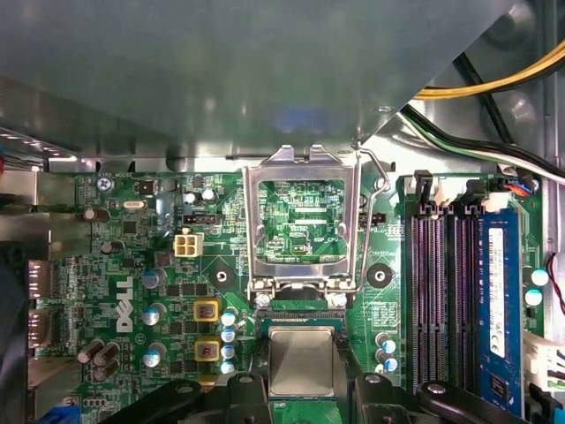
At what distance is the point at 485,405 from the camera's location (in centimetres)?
9.8

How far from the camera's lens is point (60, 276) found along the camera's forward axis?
0.165 meters

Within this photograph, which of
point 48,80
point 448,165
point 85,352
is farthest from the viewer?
point 448,165

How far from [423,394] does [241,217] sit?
10.3 cm

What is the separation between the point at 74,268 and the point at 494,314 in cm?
19.2

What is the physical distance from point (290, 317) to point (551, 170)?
13.8cm

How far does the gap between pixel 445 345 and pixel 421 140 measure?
0.332 feet

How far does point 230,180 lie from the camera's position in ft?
0.550

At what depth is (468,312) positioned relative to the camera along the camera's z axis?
161mm

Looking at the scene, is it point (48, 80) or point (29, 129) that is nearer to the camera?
point (48, 80)

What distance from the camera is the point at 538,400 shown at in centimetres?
15.2

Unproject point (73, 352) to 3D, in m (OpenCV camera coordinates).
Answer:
(-0.099, 0.065, 0.164)

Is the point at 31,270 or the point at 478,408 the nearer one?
the point at 478,408

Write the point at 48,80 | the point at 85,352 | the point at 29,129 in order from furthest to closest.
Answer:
the point at 85,352 → the point at 29,129 → the point at 48,80

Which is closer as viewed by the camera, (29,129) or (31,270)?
(29,129)

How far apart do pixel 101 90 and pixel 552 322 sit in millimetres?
220

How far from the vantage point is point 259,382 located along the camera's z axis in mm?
110

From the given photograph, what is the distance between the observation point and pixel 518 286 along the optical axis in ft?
0.443

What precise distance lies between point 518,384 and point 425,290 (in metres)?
0.049

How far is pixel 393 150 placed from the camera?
0.177m

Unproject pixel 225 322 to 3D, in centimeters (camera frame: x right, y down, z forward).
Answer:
(-2.6, 4.9, 15.9)

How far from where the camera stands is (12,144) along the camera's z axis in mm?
140

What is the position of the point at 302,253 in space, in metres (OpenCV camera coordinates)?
(0.009, 0.018, 0.168)
